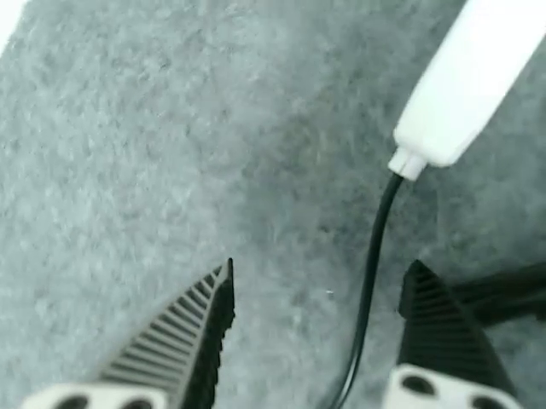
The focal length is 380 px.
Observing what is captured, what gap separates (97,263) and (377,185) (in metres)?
0.142

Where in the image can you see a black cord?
(368, 273)

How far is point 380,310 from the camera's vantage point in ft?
0.461

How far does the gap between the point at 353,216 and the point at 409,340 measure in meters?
0.063

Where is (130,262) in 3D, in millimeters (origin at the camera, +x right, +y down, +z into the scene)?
(-68, 28, 187)

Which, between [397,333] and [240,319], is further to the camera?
[240,319]

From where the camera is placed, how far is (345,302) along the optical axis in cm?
14.6

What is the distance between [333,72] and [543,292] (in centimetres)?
10.4

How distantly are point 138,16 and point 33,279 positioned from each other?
15.0 cm

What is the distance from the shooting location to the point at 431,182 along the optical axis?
13.6 centimetres

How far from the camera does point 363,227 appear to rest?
144 millimetres

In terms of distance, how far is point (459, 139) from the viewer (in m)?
0.104

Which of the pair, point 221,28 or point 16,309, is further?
point 16,309

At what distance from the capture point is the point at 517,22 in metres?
0.093

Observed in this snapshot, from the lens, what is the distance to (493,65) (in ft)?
0.319

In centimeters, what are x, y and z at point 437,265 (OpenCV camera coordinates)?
(5.7, 2.1, 13.4)

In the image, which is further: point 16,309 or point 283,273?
point 16,309

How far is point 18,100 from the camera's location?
0.224m
